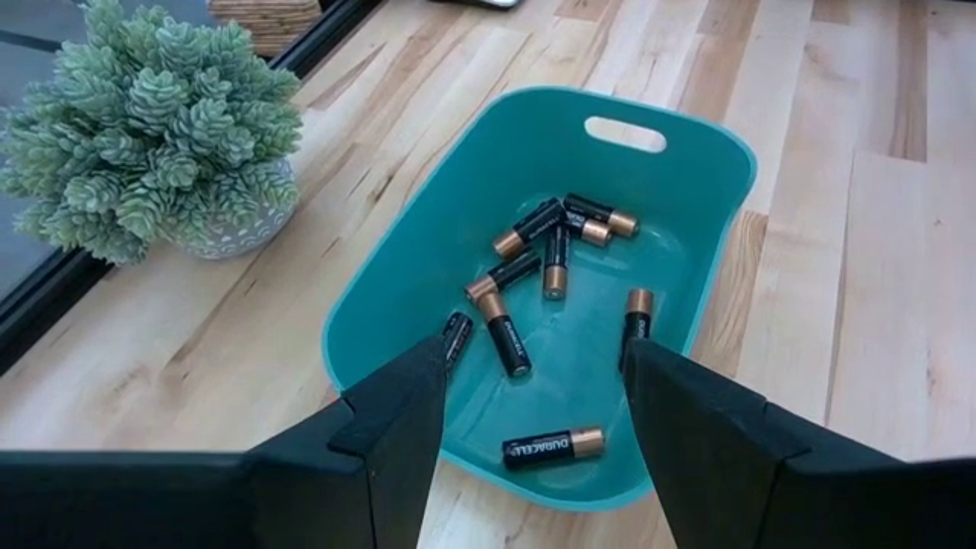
what's the side-to-side gap from the fingers to the tray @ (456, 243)
I need it in inches. Reply in plain English.

Laterally, the tray lies away from the gripper tips by 1.2 inches left.

How far ahead of the fingertips is the tray, measured along the gripper's pointing direction? I need it in inches. Reply in plain English.

Only counting the approach direction, the tray is forward of the fingertip plane by 7.0 inches.

